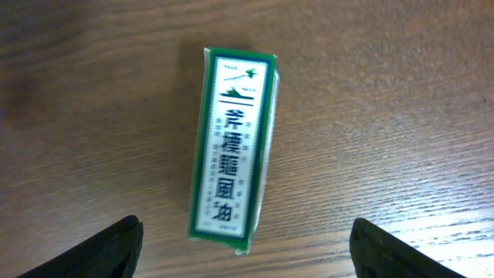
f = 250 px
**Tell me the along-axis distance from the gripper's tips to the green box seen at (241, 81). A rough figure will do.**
5cm.

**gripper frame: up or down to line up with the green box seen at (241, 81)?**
Up.

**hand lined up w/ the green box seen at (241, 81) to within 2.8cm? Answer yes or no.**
No.

